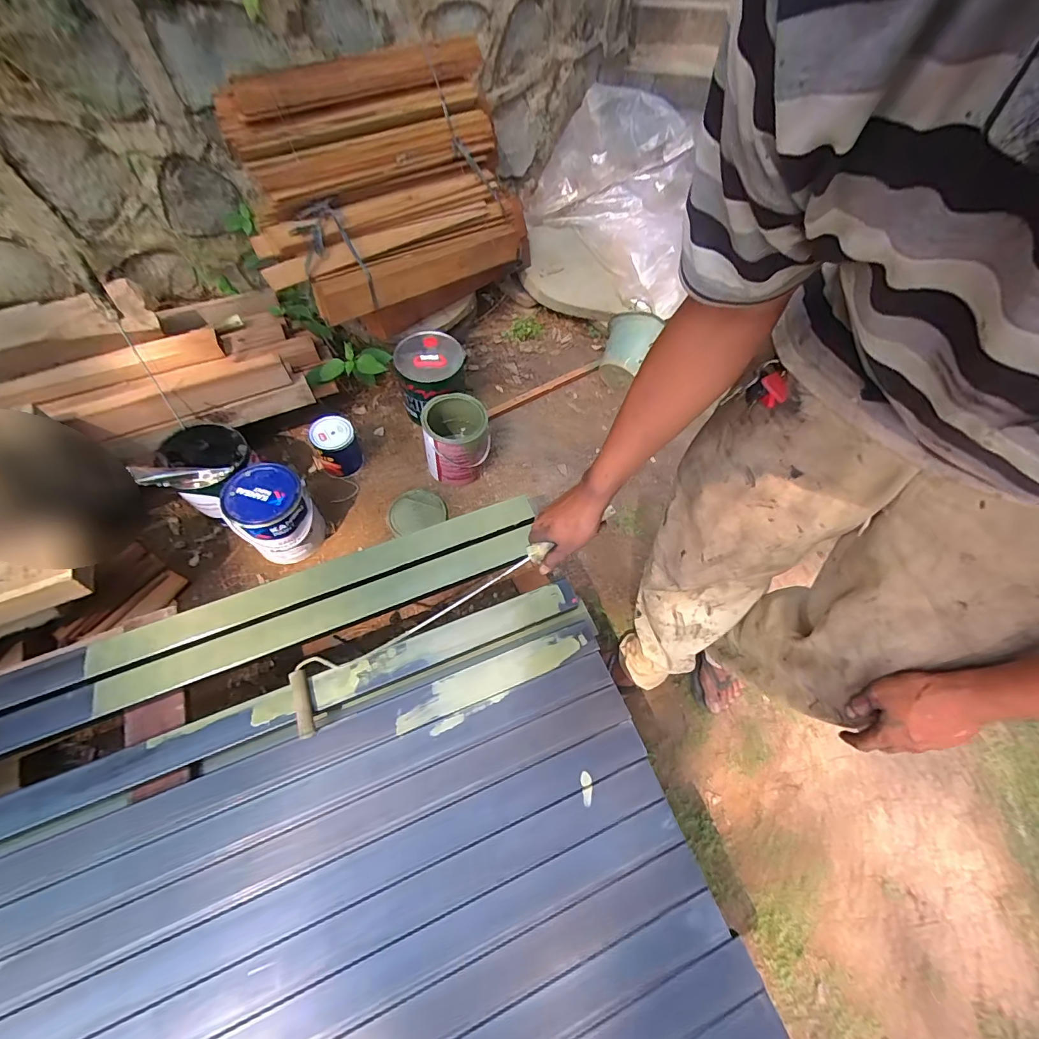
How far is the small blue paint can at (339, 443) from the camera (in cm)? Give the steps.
Opposite edges: (324, 416), (347, 477)
Real size ≈ 17.6 cm
Apparent size = √((347 − 324)² + (477 − 416)²) = 65 px
Focal length ≈ 450 px
Depth = focal length × real size / apparent size = 450 × 17.6 / 65 = 121.8 cm
